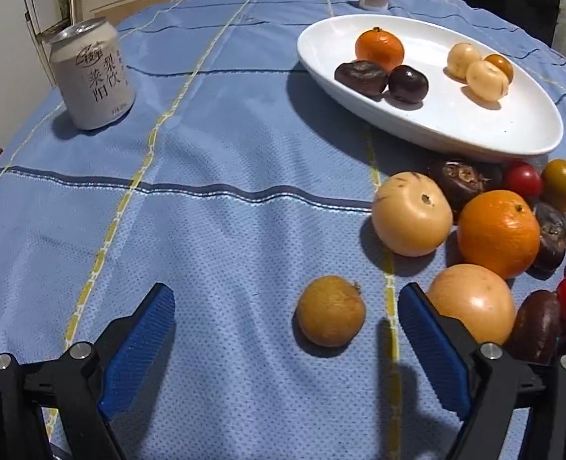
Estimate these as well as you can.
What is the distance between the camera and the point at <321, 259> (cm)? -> The point at <321, 259> sits about 15.0 centimetres away.
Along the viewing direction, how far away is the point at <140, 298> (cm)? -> The camera is 13.7 centimetres from the point at <140, 298>.
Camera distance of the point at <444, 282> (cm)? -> That's 11.6 centimetres.
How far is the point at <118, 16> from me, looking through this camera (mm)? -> Close to 982 millimetres.
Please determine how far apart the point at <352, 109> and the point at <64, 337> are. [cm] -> ~21.7 centimetres
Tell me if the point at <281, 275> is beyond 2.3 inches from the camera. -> yes
